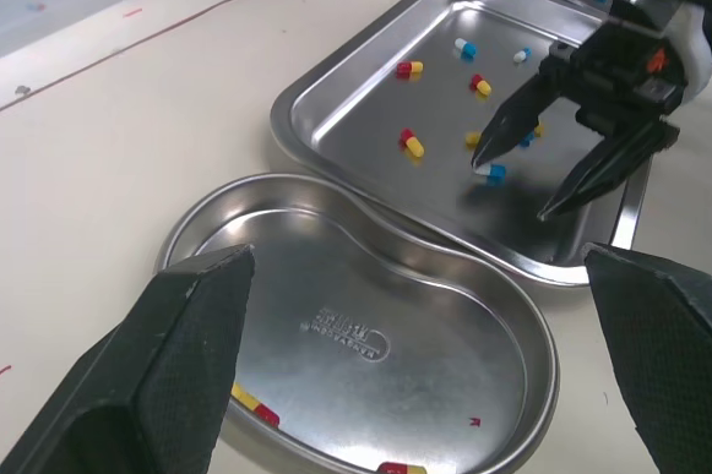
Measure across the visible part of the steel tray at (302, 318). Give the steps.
True size: about 16.7 cm
Edge pixels: (164, 248), (539, 439)
Size in the image = sqrt((539 - 164)^2 + (439 - 248)^2) = 421 px
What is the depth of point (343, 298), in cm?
22.5
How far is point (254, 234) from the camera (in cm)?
23.9
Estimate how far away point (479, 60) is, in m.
0.38
